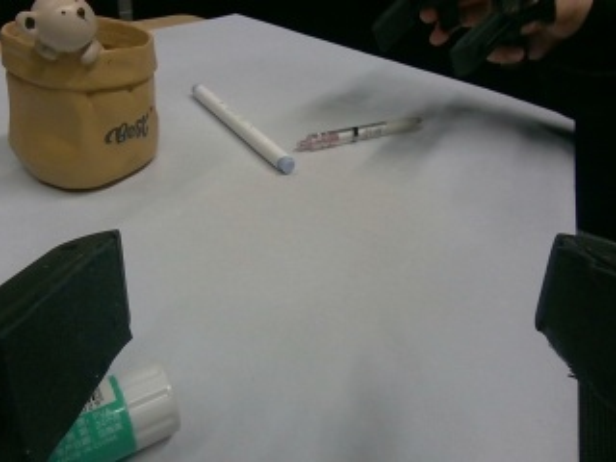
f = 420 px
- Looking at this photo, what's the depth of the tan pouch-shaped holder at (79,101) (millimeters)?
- About 208 millimeters.
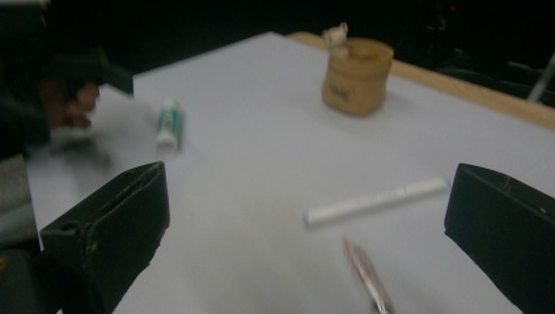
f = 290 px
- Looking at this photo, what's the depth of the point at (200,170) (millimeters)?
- About 315 millimeters.
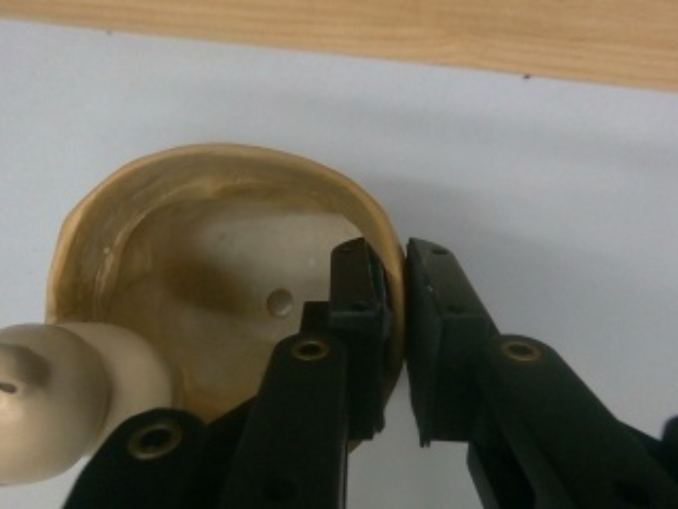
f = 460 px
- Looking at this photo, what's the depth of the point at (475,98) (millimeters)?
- About 188 millimeters.
